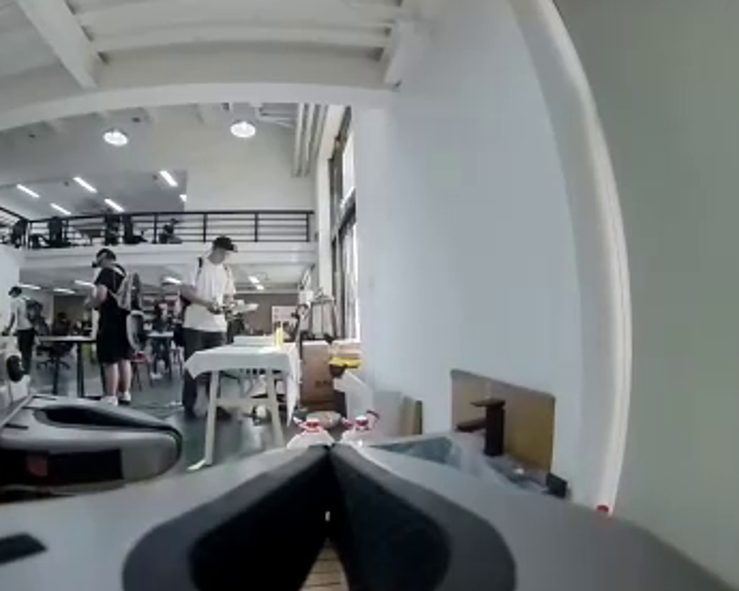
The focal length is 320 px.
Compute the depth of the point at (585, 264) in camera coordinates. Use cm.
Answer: 78.4 cm
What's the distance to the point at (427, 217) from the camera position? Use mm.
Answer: 1700 mm
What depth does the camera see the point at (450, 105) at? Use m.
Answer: 1.367 m
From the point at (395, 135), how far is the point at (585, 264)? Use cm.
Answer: 174.4 cm
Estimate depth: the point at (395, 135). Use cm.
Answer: 213.8 cm
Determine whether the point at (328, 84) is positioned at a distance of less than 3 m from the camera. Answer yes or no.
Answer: yes
